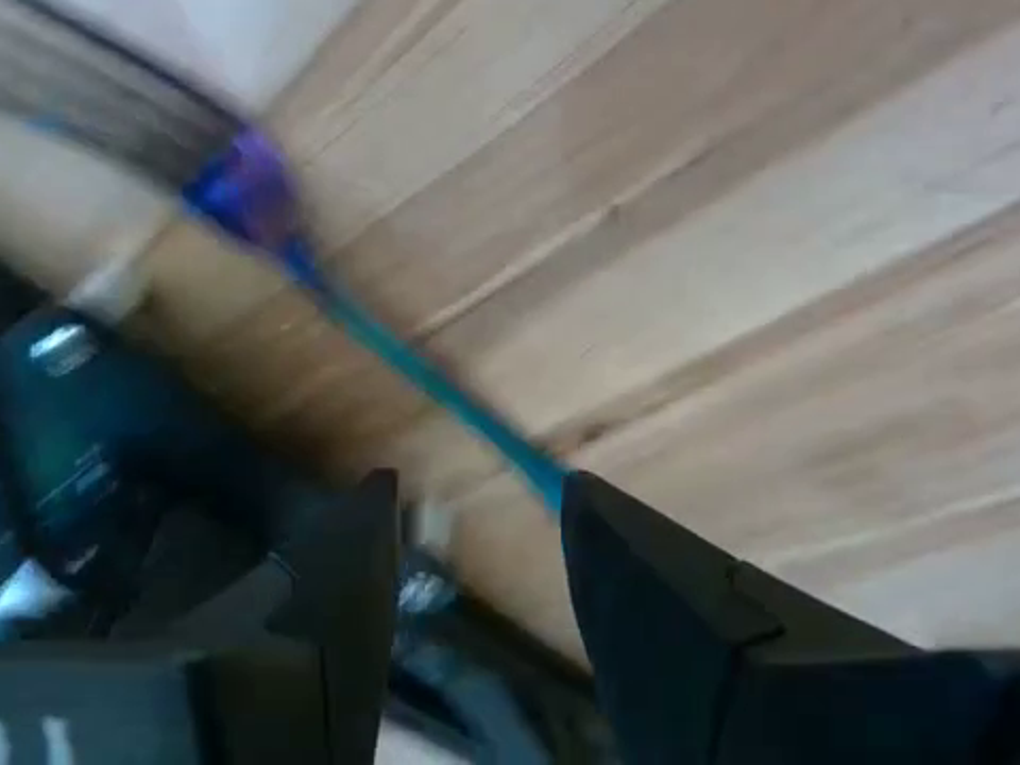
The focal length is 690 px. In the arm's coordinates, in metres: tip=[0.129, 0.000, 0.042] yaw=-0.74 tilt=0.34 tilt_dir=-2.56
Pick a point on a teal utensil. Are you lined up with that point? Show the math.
Teal utensil: pixel (385, 351)
Where the gripper would land: (498, 318)
Offset right in the picture ~ -0.026 m
Offset up in the picture ~ -0.012 m
Picture right, in the arm's axes = (cos(yaw), sin(yaw)) = (cos(-0.74), sin(-0.74)) = (0.738, -0.674)
Picture up, in the arm's axes = (-sin(yaw), cos(yaw)) = (0.674, 0.738)
Move = offset right * picture right + offset up * picture up = -0.026 * (0.738, -0.674) + (-0.012) * (0.674, 0.738) = (-0.027, 0.009) m
Target = tip + move = (0.129, 0.000) + (-0.027, 0.009) = (0.102, 0.009) m
Distance to move = sqrt((-0.027)**2 + 0.009**2) = 0.028 m
Lined up (within 0.02 m)? 0.028 >= 0.02, so no
